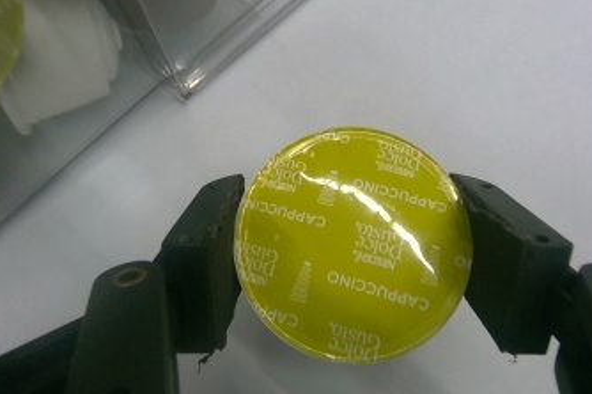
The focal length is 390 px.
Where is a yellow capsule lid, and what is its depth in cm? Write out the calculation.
Pixel: (351, 245)
Endpoints: (234, 245), (470, 245)
Span in the image = 470 − 234 = 236 px
Actual span ≈ 4.6 cm
Distance = focal length × actual span ÷ span in the image = 390 × 4.6 ÷ 236 = 7.6 cm
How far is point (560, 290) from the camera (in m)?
0.07
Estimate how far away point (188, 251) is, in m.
0.06
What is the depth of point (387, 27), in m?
0.17
